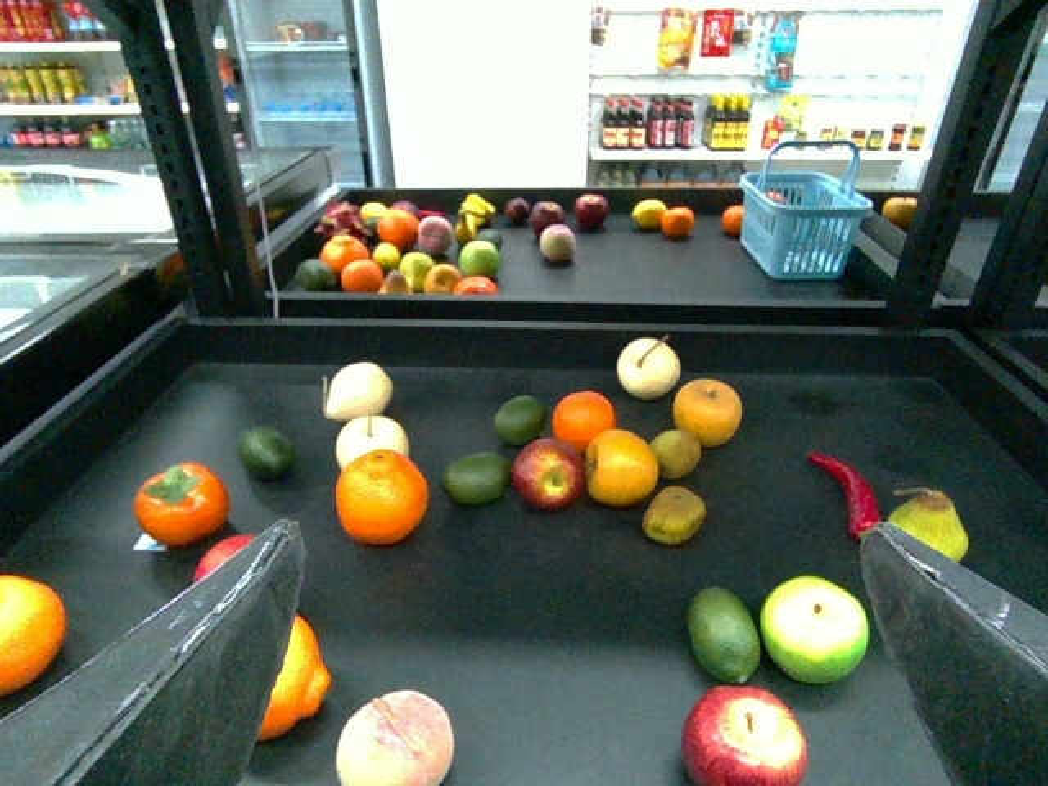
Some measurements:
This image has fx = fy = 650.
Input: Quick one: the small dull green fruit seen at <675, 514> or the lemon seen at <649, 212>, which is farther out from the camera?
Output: Comparing the lemon seen at <649, 212> with the small dull green fruit seen at <675, 514>, the object at greater depth is the lemon.
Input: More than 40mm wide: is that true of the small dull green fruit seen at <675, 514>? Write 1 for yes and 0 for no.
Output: 1
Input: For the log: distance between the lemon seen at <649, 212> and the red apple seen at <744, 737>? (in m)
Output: Straight-line distance, the lemon seen at <649, 212> to the red apple seen at <744, 737>: 1.447m.
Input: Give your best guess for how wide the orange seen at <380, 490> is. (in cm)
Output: The orange seen at <380, 490> is roughly 9.4cm across.
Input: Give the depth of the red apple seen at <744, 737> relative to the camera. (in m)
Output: In this image, the depth of the red apple seen at <744, 737> is roughly 0.451m.
